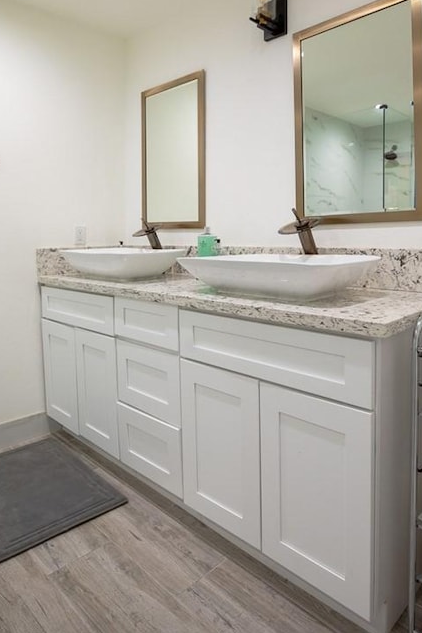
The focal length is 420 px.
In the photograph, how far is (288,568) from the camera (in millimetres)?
1350

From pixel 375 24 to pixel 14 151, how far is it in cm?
186

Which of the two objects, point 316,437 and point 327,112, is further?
point 327,112

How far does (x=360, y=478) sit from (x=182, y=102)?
1.99 meters

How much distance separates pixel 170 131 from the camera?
91.2 inches

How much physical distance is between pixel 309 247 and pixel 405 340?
0.55m

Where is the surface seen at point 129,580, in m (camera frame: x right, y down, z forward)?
(-0.25, 0.82, 1.52)

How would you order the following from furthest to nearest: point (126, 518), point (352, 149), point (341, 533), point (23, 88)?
point (23, 88), point (126, 518), point (352, 149), point (341, 533)

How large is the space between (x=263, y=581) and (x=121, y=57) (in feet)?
9.19

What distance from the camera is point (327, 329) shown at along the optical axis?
110 cm

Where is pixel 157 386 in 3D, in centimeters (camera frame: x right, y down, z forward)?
(-20, 25, 170)

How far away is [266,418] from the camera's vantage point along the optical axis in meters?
1.30

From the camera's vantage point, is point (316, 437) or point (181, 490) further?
point (181, 490)

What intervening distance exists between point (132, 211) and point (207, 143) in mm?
782

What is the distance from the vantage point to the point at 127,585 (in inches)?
59.1

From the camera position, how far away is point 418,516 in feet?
3.89

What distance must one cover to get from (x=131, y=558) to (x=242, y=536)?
41cm

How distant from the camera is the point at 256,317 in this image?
1256 millimetres

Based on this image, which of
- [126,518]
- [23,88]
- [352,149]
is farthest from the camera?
[23,88]

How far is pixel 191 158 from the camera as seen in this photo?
7.25 ft

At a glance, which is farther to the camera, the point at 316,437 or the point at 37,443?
the point at 37,443

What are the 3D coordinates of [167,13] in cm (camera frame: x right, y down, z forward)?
(-25, -169, 217)

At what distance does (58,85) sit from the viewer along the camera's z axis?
7.63 feet
